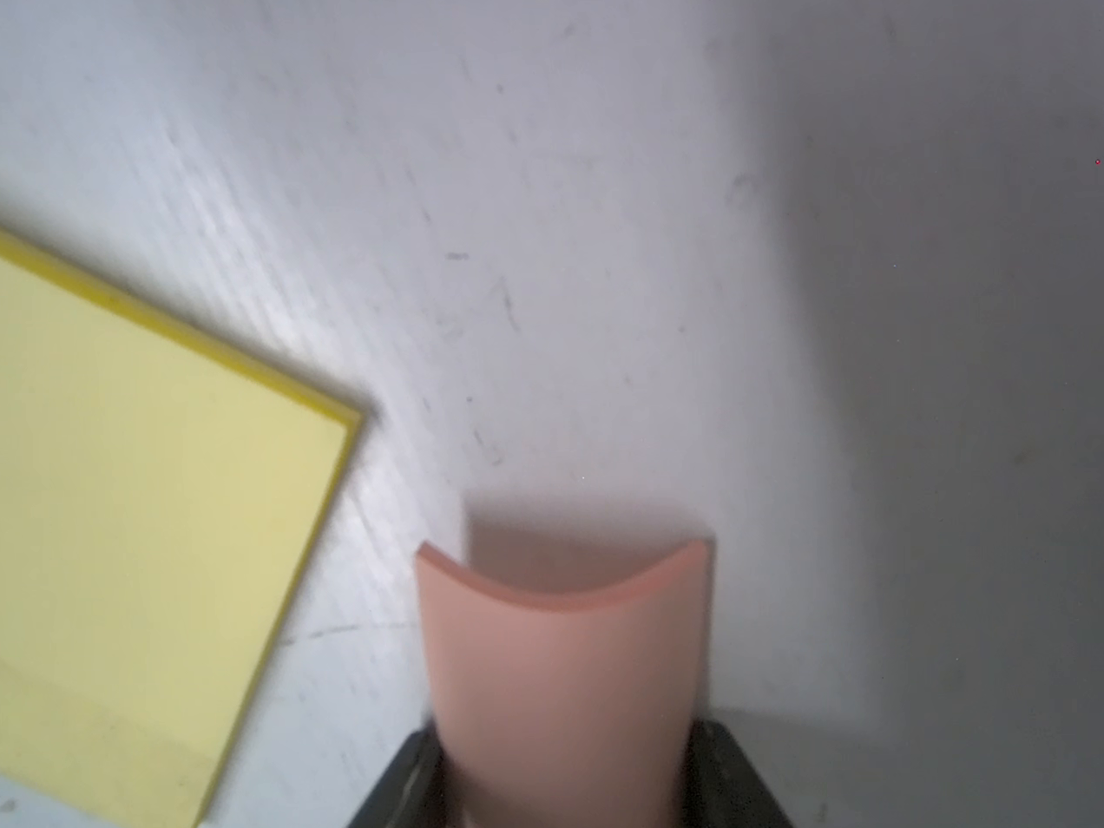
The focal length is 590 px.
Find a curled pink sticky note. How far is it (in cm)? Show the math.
Location: (546, 751)
Edge pixels: (443, 745), (685, 745)
Size in pixels = 685 − 443 = 242 px
Real size ≈ 3.2 cm
Depth = focal length × real size ÷ size in pixels = 590 × 3.2 ÷ 242 = 7.8 cm
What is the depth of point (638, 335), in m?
0.069
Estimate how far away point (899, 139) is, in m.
0.063
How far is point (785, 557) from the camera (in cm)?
7.4
